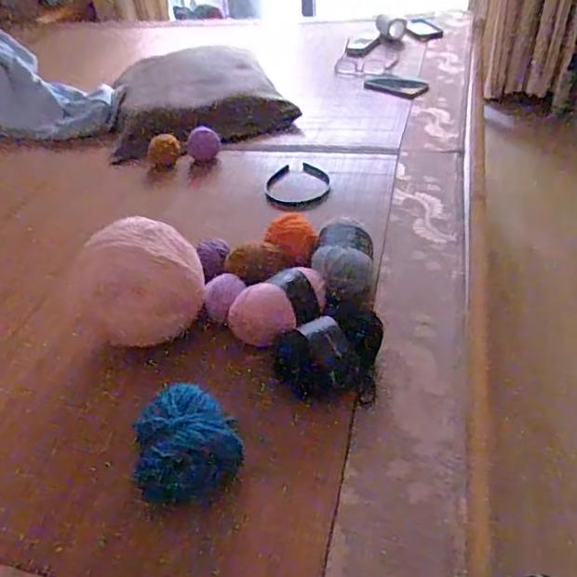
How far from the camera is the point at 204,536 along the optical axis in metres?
0.478

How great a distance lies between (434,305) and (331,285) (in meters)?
0.137

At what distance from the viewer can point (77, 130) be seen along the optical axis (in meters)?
1.270

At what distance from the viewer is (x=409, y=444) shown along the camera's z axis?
0.546 metres

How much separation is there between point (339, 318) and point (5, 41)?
1492 millimetres

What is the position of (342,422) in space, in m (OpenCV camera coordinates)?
(0.056, 0.141, 0.568)

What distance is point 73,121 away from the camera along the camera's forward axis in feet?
4.209

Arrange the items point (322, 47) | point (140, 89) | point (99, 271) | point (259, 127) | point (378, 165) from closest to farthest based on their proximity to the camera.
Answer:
point (99, 271) → point (378, 165) → point (259, 127) → point (140, 89) → point (322, 47)

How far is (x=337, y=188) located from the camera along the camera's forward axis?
94.3 cm

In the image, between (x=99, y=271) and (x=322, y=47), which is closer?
(x=99, y=271)

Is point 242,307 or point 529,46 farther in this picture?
point 529,46

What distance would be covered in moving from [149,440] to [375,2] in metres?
2.284

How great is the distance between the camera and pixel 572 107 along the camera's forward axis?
177.6cm

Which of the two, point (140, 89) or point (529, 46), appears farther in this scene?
point (529, 46)

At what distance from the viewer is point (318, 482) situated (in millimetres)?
521

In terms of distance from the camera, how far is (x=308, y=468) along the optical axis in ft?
1.741

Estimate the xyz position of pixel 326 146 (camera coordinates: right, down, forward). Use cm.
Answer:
(7.4, -27.8, 106.2)

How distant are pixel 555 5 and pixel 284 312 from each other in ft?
5.755

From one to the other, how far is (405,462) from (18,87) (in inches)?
51.75

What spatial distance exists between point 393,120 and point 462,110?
14.6 cm

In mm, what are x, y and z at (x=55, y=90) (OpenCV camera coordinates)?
(-572, -485, 1327)

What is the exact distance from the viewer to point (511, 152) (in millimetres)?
1891

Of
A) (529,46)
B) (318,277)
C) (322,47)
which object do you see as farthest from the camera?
(529,46)
